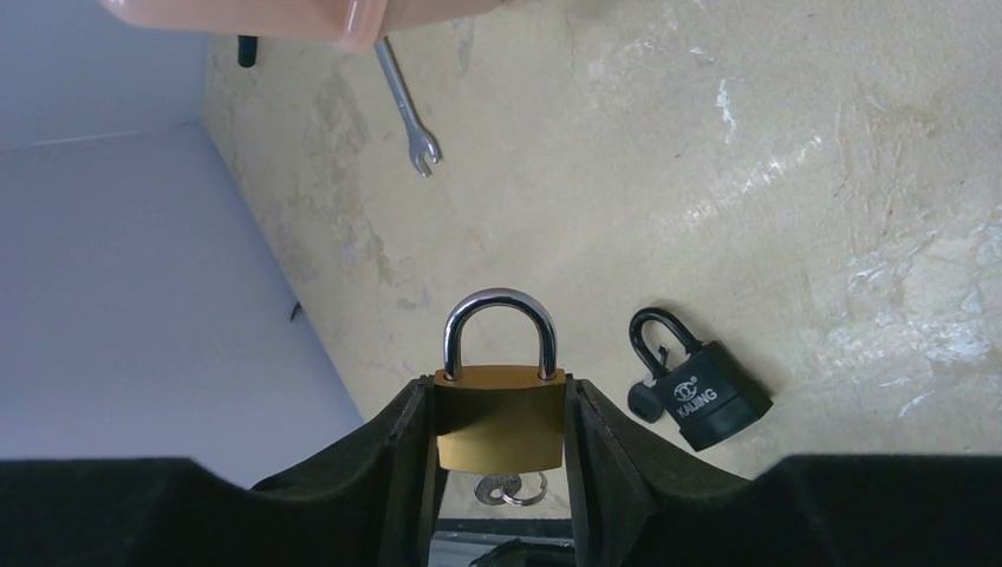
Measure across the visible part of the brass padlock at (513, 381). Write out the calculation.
Actual span: about 3.7 cm
Endpoints: (434, 381), (565, 381)
Span in pixels = 565 - 434 = 131 px
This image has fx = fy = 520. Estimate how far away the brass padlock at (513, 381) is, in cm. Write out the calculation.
Distance = focal length * actual span / span in pixels = 520 * 3.7 / 131 = 14.7 cm
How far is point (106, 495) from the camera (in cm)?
3.3
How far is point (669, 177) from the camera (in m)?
0.286
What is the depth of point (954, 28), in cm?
18.7
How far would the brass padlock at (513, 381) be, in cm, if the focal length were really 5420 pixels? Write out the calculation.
Distance = focal length * actual span / span in pixels = 5420 * 3.7 / 131 = 153.1 cm
